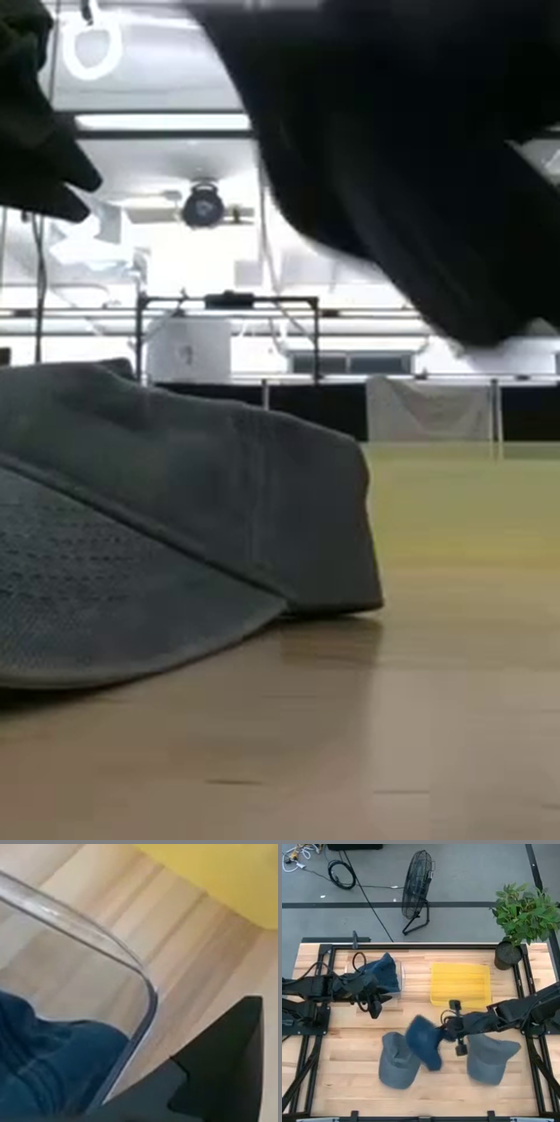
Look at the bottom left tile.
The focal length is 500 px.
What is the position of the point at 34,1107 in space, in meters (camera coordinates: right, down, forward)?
(-0.042, 0.052, 0.239)

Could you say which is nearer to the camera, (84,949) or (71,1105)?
(71,1105)

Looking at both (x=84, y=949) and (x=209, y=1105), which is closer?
(x=209, y=1105)

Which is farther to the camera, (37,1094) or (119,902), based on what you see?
(119,902)

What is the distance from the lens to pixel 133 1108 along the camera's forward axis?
0.215 feet

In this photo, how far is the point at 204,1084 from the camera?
6.9 centimetres

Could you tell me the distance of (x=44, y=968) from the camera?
0.34 metres

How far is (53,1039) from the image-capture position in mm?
256

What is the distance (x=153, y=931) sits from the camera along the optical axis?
0.35m

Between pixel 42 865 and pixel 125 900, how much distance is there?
0.208ft

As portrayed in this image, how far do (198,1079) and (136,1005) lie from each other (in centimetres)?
25.8

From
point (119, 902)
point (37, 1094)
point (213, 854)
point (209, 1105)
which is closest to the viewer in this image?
point (209, 1105)

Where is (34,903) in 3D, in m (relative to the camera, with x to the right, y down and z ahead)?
(-0.066, -0.054, 0.361)

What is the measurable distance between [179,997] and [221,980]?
3.1 cm

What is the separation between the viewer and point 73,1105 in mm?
243

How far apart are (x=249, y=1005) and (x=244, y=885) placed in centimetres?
24.8

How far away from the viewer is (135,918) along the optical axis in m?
0.36

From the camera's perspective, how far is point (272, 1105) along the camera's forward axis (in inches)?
11.79

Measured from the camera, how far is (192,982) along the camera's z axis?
0.34 m

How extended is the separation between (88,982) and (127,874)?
0.09 m

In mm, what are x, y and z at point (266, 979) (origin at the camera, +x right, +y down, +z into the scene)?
(87, -2, 338)

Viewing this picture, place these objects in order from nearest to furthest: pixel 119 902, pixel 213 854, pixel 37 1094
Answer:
pixel 37 1094 → pixel 213 854 → pixel 119 902

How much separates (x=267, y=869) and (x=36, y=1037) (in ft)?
0.54
